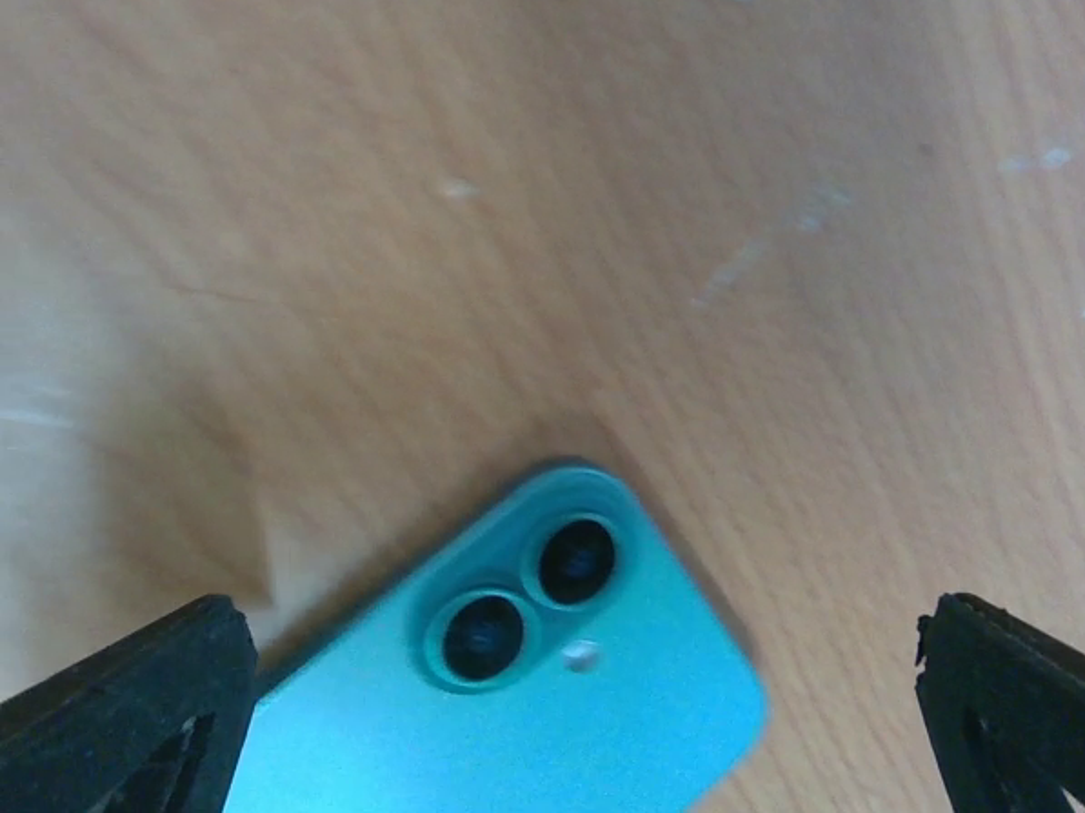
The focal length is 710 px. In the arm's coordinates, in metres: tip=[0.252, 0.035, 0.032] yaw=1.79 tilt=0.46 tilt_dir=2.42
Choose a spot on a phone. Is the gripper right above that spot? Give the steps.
Phone: pixel (547, 668)
Going straight down, the gripper lands at: (544, 585)
Gap right in the image ≈ 0.000 m
Gap up in the image ≈ -0.014 m
Image right, in the arm's axes = (cos(yaw), sin(yaw)) = (cos(1.79), sin(1.79)) = (-0.217, 0.976)
Image up, in the arm's axes = (-sin(yaw), cos(yaw)) = (-0.976, -0.217)
Move = gap right × image right + gap up × image up = 0.000 × (-0.217, 0.976) + (-0.014) × (-0.976, -0.217) = (0.014, 0.003) m
New position = tip + move = (0.252, 0.035) + (0.014, 0.003) = (0.266, 0.038) m
Distance to move = √(0.014² + 0.003²) = 0.014 m
Lined up (within 0.02 m)? 0.014 < 0.02, so yes
